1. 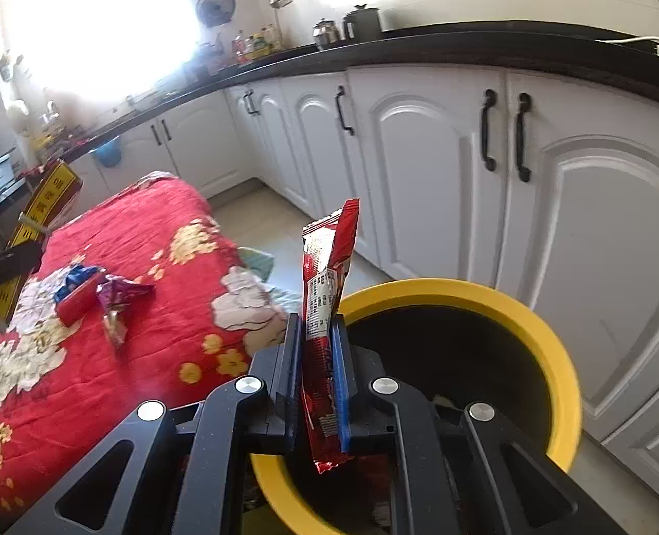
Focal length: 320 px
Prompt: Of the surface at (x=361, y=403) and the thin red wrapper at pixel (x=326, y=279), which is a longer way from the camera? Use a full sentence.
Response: The more distant is the thin red wrapper at pixel (x=326, y=279).

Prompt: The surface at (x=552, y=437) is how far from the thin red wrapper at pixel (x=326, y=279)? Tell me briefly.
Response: Somewhere around 0.220 m.

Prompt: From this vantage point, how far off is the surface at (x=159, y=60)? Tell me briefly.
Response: Close to 1.588 m.

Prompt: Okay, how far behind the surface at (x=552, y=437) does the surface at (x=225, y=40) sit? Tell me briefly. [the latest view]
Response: Looks like 1.538 m.

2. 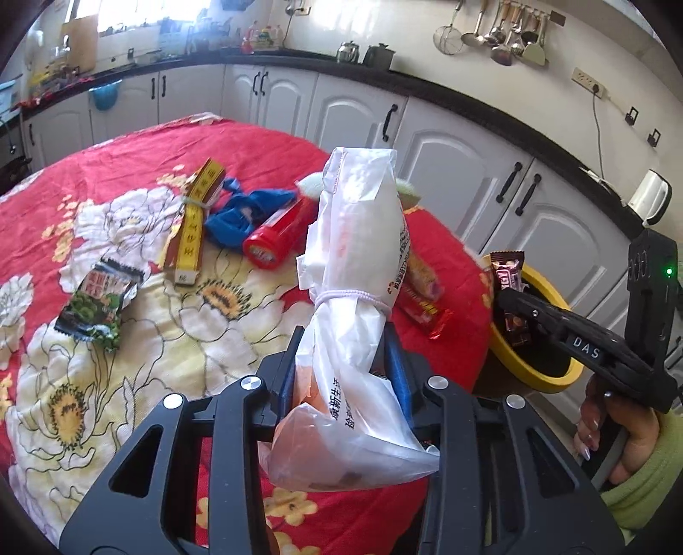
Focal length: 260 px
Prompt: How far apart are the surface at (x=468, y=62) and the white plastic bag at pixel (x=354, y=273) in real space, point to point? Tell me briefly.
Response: Best guess: 1.330 m.

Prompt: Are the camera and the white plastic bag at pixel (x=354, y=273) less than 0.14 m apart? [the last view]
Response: Yes

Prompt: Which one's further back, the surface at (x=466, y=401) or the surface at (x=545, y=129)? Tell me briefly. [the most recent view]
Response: The farther one is the surface at (x=545, y=129).

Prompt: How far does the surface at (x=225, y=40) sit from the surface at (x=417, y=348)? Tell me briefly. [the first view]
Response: Best guess: 2.309 m.

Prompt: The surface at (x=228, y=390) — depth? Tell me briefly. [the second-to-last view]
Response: The surface at (x=228, y=390) sits about 0.076 m away.

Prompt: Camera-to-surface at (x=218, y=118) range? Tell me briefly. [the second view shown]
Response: 0.479 m or so.

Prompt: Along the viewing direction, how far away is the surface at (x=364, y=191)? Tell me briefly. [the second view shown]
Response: I'd say 0.113 m.

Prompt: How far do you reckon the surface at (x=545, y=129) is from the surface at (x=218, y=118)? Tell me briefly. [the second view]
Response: Roughly 1.209 m.

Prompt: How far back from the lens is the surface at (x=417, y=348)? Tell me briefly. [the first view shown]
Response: Looks like 0.350 m.

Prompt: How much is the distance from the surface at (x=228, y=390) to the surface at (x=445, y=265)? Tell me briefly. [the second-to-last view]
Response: That's roughly 0.652 m.

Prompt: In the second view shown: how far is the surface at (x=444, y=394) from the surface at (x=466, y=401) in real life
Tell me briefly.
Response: Straight line: 0.008 m.

